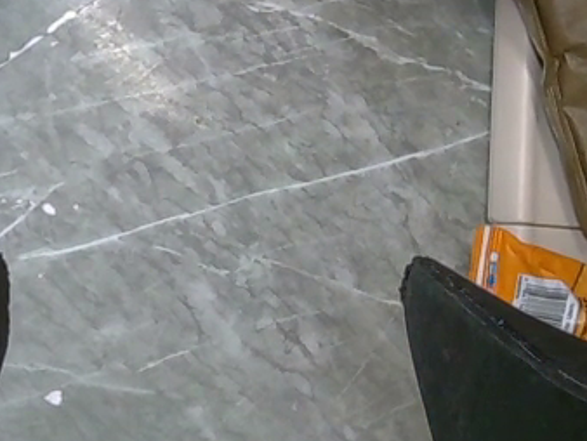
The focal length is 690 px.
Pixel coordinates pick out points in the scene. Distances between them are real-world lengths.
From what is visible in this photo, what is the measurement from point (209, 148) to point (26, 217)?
113 mm

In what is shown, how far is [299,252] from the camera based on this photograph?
0.41 m

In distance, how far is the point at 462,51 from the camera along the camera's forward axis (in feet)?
1.41

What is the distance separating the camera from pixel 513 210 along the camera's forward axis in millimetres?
408

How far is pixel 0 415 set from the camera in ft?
1.23

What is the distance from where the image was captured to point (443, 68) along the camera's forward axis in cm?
42.8

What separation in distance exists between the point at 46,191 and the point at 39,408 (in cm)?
12.3

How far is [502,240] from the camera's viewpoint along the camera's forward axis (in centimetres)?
38.8

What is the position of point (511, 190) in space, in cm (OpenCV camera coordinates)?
(12.6, -1.8, 41.0)

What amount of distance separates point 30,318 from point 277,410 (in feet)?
0.50

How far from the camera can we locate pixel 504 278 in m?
0.39

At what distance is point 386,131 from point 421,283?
290 mm

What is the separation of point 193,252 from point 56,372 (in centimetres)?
10.3

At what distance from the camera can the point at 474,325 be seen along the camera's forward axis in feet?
0.36

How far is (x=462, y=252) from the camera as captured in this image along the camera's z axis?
16.83 inches

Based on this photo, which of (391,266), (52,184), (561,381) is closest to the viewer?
(561,381)

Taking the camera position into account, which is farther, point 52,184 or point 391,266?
point 391,266

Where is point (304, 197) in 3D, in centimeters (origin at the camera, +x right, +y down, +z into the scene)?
(0.6, -1.4, 41.0)

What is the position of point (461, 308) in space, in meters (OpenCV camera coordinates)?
(0.027, 0.014, 0.117)

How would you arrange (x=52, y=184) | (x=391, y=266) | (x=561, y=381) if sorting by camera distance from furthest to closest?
(x=391, y=266)
(x=52, y=184)
(x=561, y=381)

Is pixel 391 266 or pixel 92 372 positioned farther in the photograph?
pixel 391 266

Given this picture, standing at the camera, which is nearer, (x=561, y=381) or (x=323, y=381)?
(x=561, y=381)
